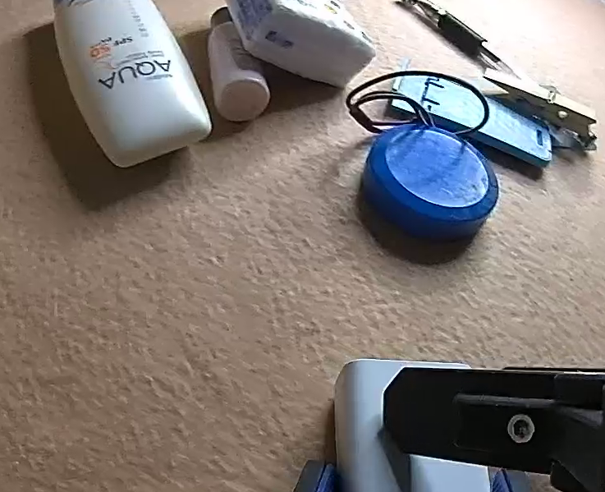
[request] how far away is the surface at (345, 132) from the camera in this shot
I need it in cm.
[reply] About 20 centimeters from the camera.
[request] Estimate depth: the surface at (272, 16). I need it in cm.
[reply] It's 18 centimeters away.
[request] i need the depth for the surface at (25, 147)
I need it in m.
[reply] Roughly 0.18 meters from the viewpoint.
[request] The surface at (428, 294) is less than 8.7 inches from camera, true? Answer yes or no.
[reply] yes
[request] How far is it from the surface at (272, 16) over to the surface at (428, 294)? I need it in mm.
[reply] Roughly 118 millimeters in a straight line.
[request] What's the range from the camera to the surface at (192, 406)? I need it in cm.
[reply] It's about 13 centimeters away.
